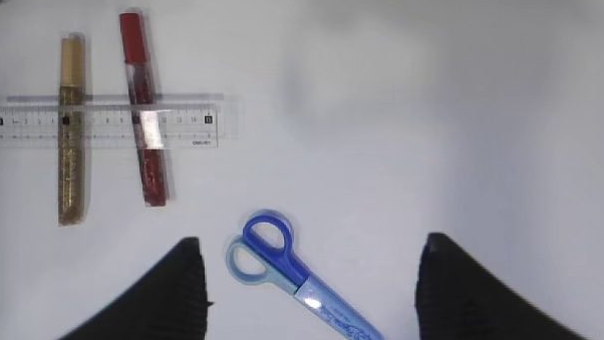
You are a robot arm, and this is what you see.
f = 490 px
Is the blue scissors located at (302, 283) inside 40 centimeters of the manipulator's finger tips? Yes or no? Yes.
